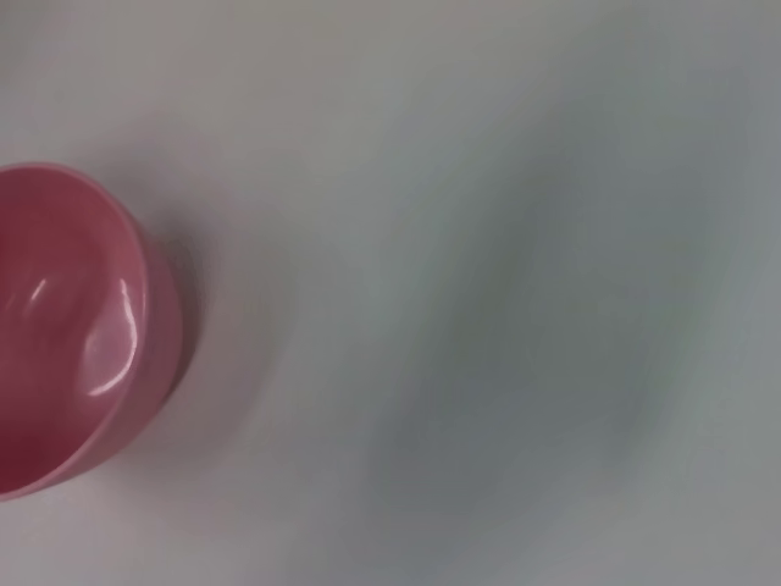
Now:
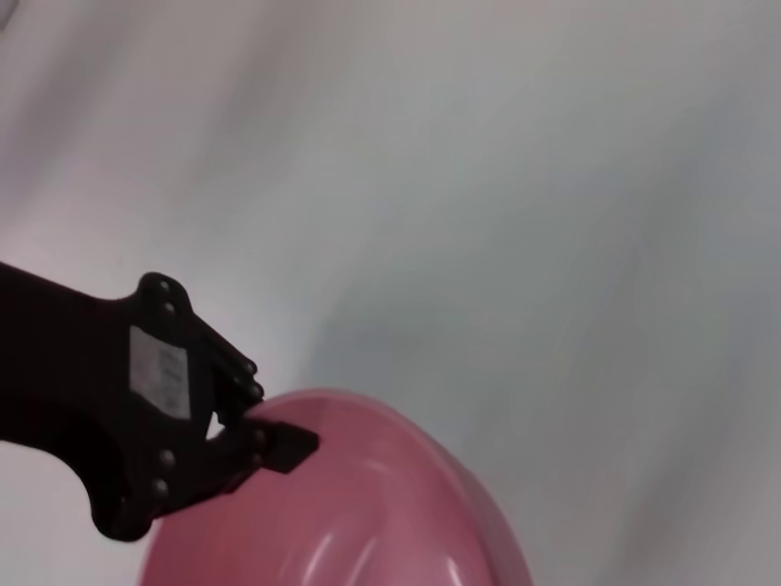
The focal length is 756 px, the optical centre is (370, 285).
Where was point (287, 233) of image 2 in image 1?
out of view
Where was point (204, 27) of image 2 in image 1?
out of view
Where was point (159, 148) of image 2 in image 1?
out of view
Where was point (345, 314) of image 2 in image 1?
out of view
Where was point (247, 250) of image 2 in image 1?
out of view
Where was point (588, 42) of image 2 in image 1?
out of view
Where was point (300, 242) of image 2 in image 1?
out of view
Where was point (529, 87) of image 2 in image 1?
out of view
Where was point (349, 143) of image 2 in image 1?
out of view
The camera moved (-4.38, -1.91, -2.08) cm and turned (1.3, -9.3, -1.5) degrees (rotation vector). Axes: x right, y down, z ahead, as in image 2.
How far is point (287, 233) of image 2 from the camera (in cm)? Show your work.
Match in image 1: out of view, so can't triangulate
Depth by eye ≈ 16.4 cm
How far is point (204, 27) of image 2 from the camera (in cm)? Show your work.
Match in image 1: out of view, so can't triangulate
Depth by eye ≈ 18.0 cm
